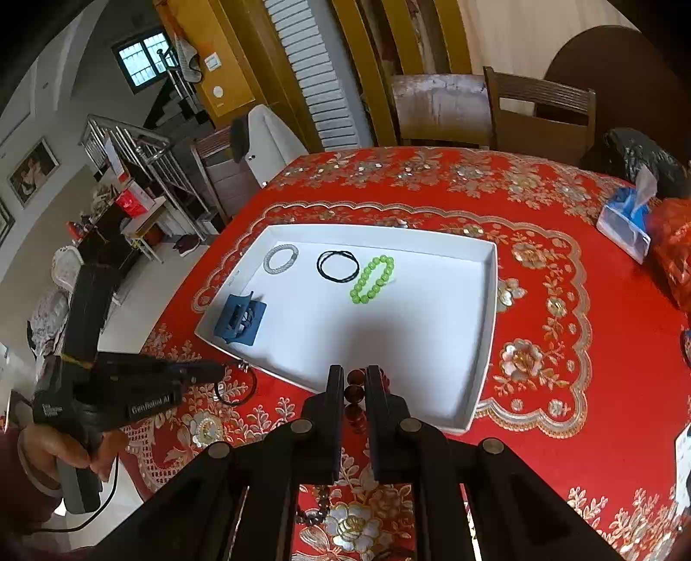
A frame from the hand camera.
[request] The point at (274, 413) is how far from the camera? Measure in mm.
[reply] About 257 mm.
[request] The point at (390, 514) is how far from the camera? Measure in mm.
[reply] About 174 mm.
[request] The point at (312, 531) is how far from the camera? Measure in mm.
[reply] About 177 mm.
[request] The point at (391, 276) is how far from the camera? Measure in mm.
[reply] About 316 mm.
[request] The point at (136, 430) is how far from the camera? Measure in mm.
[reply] About 285 mm.
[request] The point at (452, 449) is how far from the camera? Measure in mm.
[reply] About 65 mm.
